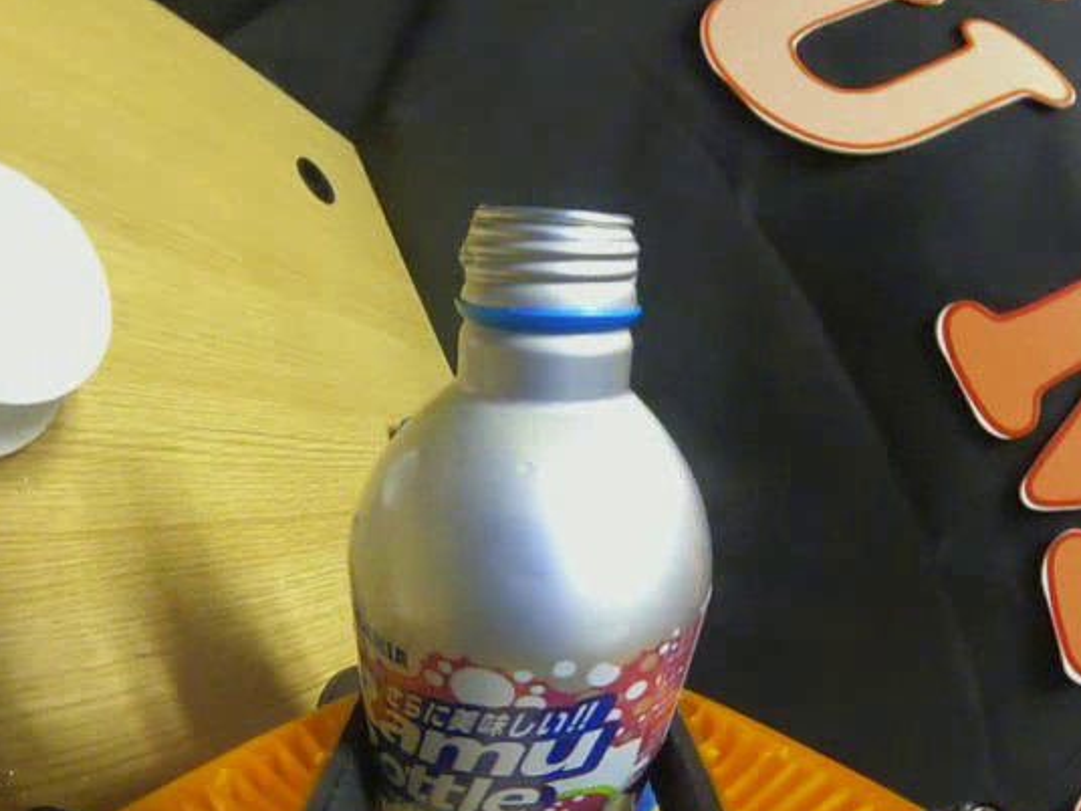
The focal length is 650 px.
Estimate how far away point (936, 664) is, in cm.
35.6
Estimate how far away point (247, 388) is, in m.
0.338
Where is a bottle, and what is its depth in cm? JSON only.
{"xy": [533, 557], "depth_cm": 8.6}
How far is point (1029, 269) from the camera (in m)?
0.344
